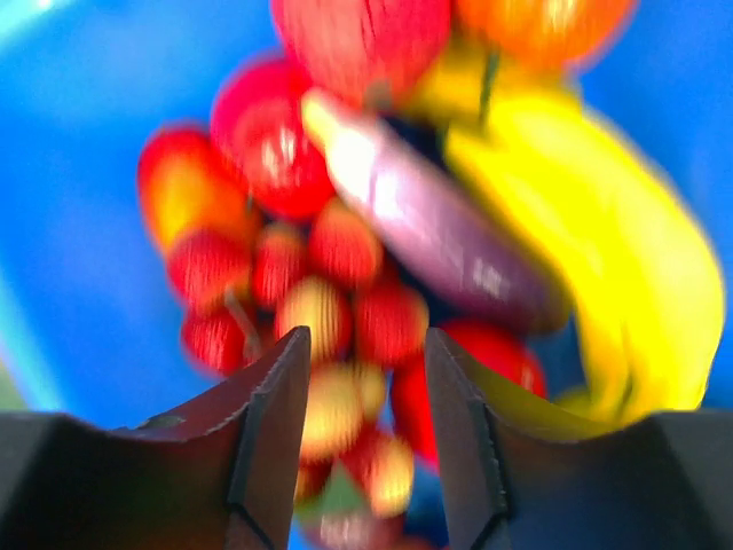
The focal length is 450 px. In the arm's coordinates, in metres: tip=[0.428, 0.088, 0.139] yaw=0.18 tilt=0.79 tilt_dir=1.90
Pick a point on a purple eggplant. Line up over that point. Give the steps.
Purple eggplant: at (435, 229)
Going straight down, the gripper lands at: (385, 312)
Gap right in the image ~ 0.022 m
Gap up in the image ~ 0.037 m
Image right, in the arm's axes = (cos(yaw), sin(yaw)) = (cos(0.18), sin(0.18)) = (0.984, 0.179)
Image up, in the arm's axes = (-sin(yaw), cos(yaw)) = (-0.179, 0.984)
Move = gap right * image right + gap up * image up = 0.022 * (0.984, 0.179) + 0.037 * (-0.179, 0.984) = (0.015, 0.040) m
Goal = tip + move = (0.428, 0.088) + (0.015, 0.040) = (0.443, 0.128) m
Distance to move = sqrt(0.015**2 + 0.040**2) = 0.043 m
Already lined up (within 0.02 m)? 0.043 >= 0.02, so no
